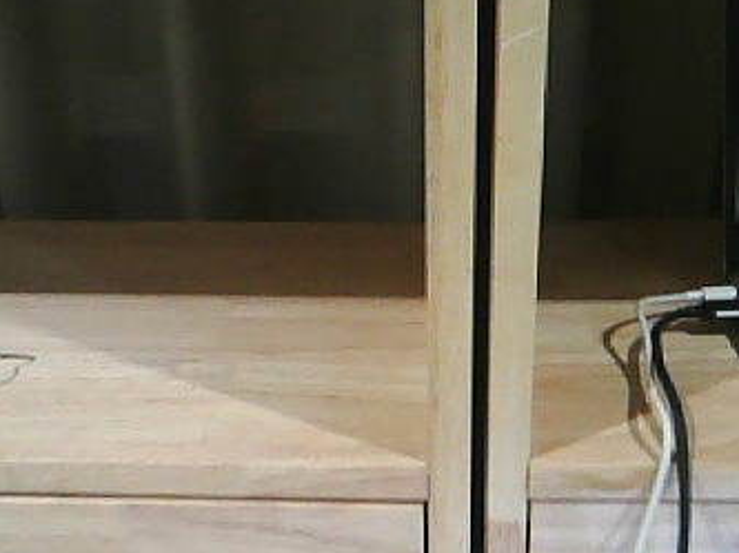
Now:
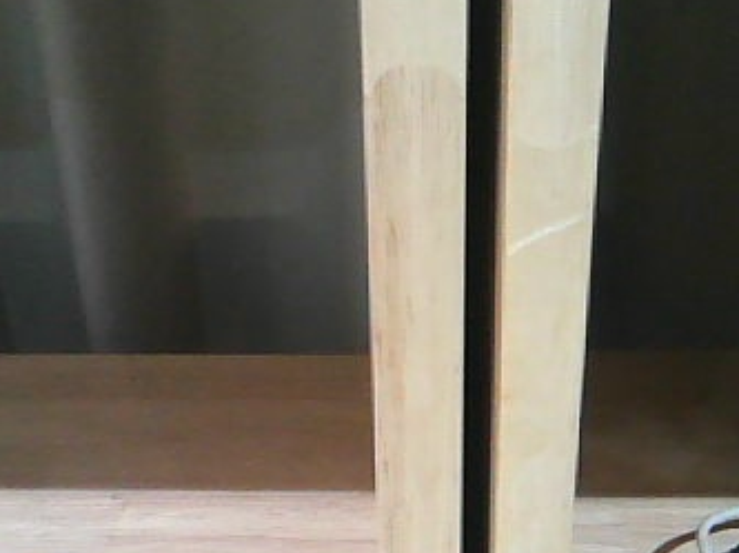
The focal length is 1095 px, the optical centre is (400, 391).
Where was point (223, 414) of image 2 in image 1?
[299, 256]
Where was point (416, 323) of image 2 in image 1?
[450, 90]
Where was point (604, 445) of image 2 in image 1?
[580, 273]
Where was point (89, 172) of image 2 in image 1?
[190, 89]
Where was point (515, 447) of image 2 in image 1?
[506, 171]
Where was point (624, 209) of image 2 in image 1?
[604, 119]
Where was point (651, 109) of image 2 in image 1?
[624, 39]
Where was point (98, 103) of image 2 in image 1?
[199, 34]
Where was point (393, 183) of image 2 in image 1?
[439, 6]
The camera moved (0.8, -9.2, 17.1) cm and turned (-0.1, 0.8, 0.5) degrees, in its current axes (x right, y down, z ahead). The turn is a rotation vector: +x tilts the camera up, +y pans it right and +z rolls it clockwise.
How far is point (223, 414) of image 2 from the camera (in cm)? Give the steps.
Same point in image 1: (299, 256)
Lens distortion: small
With the camera's turn undone = (299, 256) rotated by (0.1, -0.8, -0.5) degrees = (282, 255)
Disparity in y = 255 - 414 = -159 px
Pixels from centre = 255 - 391 = -136 px
Depth = (focal length * move down - pixels from centre * move ahead) / disparity = (1095 * (-9.2) - (-136) * 17.1) / (-159) = (-10074 - (-2325.6)) / (-159) = -7748.4 / (-159) = 48.7 cm
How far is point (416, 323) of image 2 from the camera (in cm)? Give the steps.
Same point in image 1: (450, 90)
Lens distortion: small
With the camera's turn undone = (450, 90) rotated by (0.1, -0.8, -0.5) degrees = (432, 88)
Disparity in y = 88 - 323 = -235 px
Pixels from centre = 88 - 391 = -303 px
Depth = (focal length * move down - pixels from centre * move ahead) / disparity = (1095 * (-9.2) - (-303) * 17.1) / (-235) = (-10074 - (-5181.3)) / (-235) = -4892.7 / (-235) = 20.8 cm
